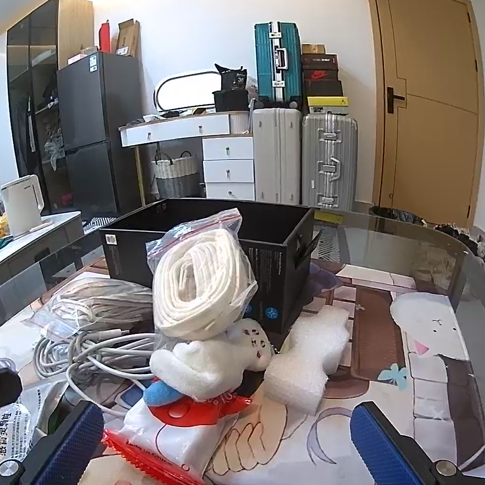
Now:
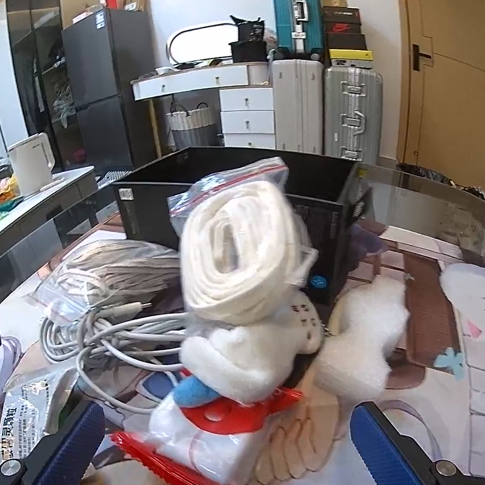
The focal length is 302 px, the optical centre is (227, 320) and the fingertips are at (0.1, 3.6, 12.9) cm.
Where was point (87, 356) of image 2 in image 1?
[74, 371]
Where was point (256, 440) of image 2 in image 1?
[211, 433]
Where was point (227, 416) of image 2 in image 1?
[187, 413]
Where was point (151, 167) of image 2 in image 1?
[133, 216]
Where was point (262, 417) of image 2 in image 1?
[215, 414]
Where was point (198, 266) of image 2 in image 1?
[166, 295]
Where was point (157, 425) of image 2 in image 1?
[130, 421]
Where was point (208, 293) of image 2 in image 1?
[172, 316]
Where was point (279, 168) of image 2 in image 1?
[235, 218]
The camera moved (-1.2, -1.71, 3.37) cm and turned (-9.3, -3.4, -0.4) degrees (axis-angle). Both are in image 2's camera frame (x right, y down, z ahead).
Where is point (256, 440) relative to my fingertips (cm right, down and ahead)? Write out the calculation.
Match in image 1: (211, 433)
Lens distortion: small
With the camera's turn undone = (211, 433) rotated by (9.3, 3.4, 0.4) degrees = (229, 380)
Disparity in y = 380 - 440 = -60 px
Pixels from centre = 380 - 320 = 60 px
Depth = (focal length * move down - pixels from centre * move ahead) / disparity = (302 * (-1.71) - 60 * 3.37) / (-60) = (-516.42 - 202.2) / (-60) = -718.62 / (-60) = 12.0 cm
Right of the camera ≈ 1.2 cm
Down from the camera ≈ 5.0 cm
Offset = (right, down, depth) - fingertips = (1.2, 5.0, 12.0) - (0.1, 3.6, 12.9) = (1.1, 1.4, -0.9) cm
If I closed now, would that point be between the fingertips? maybe
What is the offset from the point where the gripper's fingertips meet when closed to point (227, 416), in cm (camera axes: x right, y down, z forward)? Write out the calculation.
Match in image 1: (187, 413)
Lens distortion: small
With the camera's turn undone = (187, 413) rotated by (9.3, 3.4, 0.4) degrees = (206, 361)
Disparity in y = 361 - 416 = -55 px
Pixels from centre = 361 - 320 = 41 px
Depth = (focal length * move down - pixels from centre * move ahead) / disparity = (302 * (-1.71) - 41 * 3.37) / (-55) = (-516.42 - 138.17) / (-55) = -654.59 / (-55) = 11.9 cm
Right of the camera = (x - centre x) * depth / focal length = (227 - 227) * 11.9 / 302 = 0.0 cm
Down from the camera = (y - centre y) * depth / focal length = (416 - 320) * 11.9 / 302 = 3.8 cm
Offset = (right, down, depth) - fingertips = (0.0, 3.8, 11.9) - (0.1, 3.6, 12.9) = (-0.1, 0.2, -1.0) cm
If I closed now, would that point be between the fingertips? yes
